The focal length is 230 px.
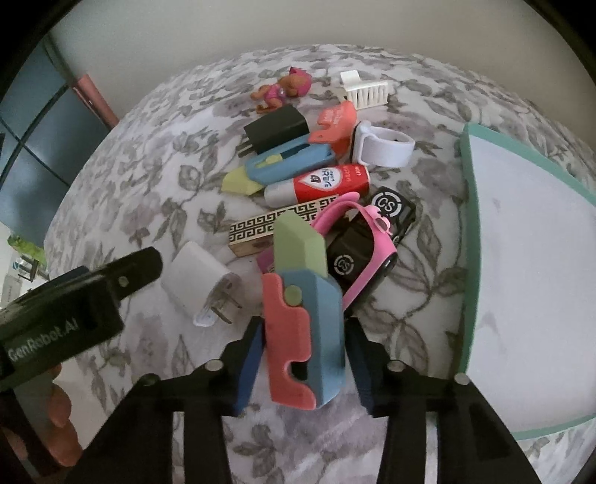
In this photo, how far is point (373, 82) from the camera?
0.565ft

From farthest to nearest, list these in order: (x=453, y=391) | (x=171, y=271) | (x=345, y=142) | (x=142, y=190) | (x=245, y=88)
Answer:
(x=245, y=88) > (x=142, y=190) > (x=345, y=142) > (x=171, y=271) > (x=453, y=391)

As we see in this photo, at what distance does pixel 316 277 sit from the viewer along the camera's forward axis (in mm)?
98

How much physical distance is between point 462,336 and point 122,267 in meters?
0.188

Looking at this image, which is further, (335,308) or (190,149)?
(190,149)

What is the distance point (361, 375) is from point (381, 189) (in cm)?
10.5

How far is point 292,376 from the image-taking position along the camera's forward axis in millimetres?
99

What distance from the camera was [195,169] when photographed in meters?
0.213

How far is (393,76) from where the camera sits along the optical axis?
221mm

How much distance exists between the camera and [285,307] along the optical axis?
0.102 m

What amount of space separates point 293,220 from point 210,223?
0.097 meters

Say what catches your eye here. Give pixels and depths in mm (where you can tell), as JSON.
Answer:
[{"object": "patterned bar", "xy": [253, 231], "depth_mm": 147}, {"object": "red tube", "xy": [320, 184], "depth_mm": 149}, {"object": "black charger", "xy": [278, 129], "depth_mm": 170}, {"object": "toy pup", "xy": [283, 91], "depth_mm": 205}, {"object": "pink watch", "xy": [367, 253]}, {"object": "white charger", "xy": [199, 281], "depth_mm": 130}]

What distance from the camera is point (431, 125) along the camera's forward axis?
0.574 ft

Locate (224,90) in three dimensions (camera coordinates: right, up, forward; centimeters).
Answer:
(-13.3, 29.4, 29.4)

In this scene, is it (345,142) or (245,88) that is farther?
(245,88)

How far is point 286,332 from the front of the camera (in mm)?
100

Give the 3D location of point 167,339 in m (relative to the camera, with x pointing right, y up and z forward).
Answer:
(-0.104, -0.060, 0.148)

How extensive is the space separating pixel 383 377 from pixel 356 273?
6.2 centimetres
